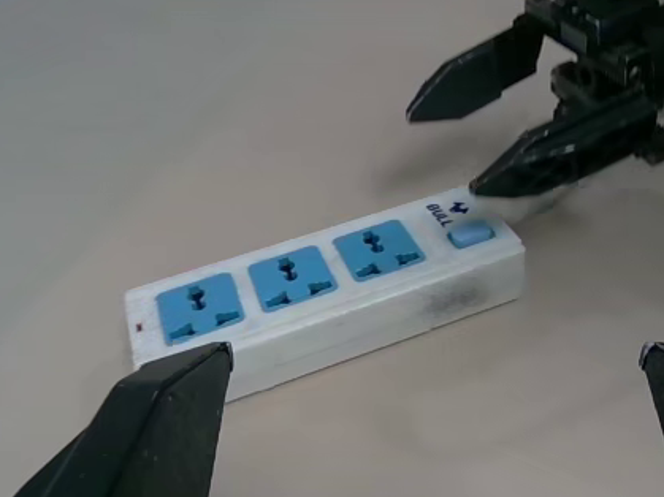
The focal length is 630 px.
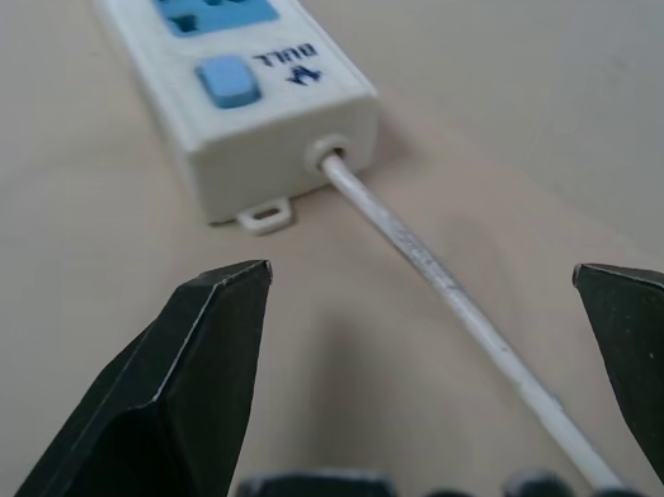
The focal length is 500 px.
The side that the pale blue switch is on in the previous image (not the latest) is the right.
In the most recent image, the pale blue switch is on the left.
